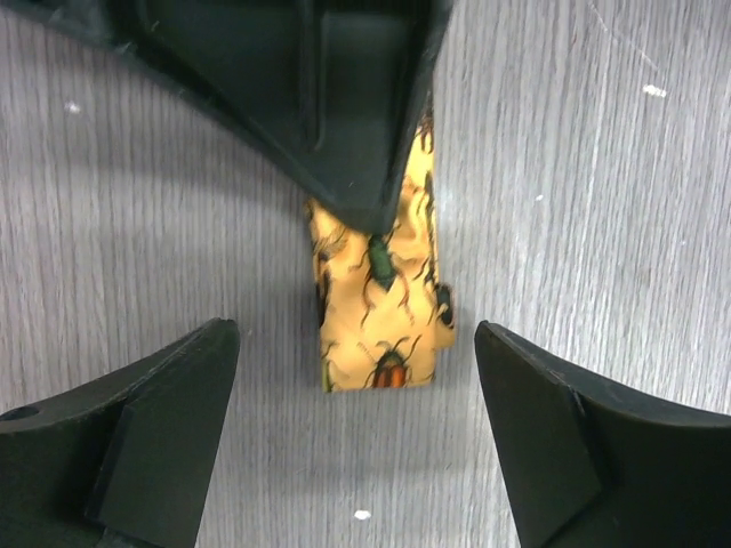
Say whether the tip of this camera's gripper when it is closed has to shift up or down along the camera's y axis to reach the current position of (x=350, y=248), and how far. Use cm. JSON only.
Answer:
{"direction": "up", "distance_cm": 2.6}

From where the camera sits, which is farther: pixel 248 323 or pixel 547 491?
pixel 248 323

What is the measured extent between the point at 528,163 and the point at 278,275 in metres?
0.09

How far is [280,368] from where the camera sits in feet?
0.52

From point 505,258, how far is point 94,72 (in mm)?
148

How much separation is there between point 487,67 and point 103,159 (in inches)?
5.11

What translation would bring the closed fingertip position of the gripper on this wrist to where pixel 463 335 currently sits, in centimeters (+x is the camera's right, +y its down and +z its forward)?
(3.8, 0.3, 1.2)

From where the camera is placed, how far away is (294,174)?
11.0cm

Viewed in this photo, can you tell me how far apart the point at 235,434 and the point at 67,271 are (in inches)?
3.14

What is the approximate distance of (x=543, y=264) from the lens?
0.16 metres

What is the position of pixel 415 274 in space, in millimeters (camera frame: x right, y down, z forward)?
(14, -1, 132)

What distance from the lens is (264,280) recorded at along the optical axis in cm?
15.4

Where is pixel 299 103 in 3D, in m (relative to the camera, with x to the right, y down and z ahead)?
(-0.014, -0.037, 0.095)

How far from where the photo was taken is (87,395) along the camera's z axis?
84mm

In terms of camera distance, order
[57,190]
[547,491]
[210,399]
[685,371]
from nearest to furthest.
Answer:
[547,491]
[210,399]
[57,190]
[685,371]

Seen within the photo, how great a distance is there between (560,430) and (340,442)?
0.308 feet

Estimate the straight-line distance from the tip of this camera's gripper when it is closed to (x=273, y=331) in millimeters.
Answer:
30

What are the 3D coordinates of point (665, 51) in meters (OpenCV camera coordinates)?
(0.103, -0.077, 0.152)

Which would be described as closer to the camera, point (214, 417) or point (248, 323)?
point (214, 417)

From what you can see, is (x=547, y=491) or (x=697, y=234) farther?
(x=697, y=234)

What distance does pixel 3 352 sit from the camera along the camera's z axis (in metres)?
0.15

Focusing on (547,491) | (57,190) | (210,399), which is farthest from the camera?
(57,190)

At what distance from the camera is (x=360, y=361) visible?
0.14 m

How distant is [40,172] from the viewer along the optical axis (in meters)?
0.14

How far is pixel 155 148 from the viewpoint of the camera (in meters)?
0.14

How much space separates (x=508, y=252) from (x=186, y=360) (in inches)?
4.34

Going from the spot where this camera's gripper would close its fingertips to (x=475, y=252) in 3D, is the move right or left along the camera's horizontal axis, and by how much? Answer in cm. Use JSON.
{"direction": "right", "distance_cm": 4.2}
